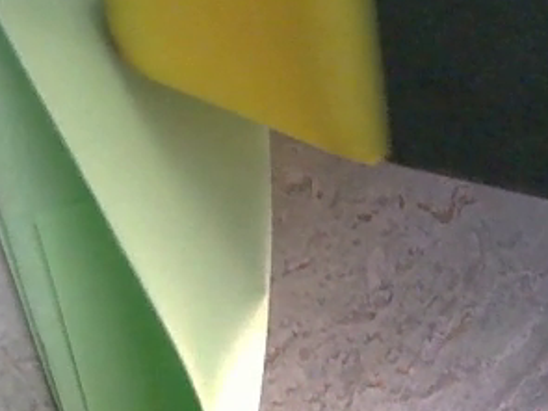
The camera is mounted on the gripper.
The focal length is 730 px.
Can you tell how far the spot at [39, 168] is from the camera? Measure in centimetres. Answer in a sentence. It's roughly 8.3 centimeters from the lens.
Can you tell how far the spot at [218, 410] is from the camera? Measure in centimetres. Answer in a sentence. It's roughly 9.6 centimeters from the lens.
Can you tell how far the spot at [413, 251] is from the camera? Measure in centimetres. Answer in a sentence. It's roughly 12.7 centimeters from the lens.
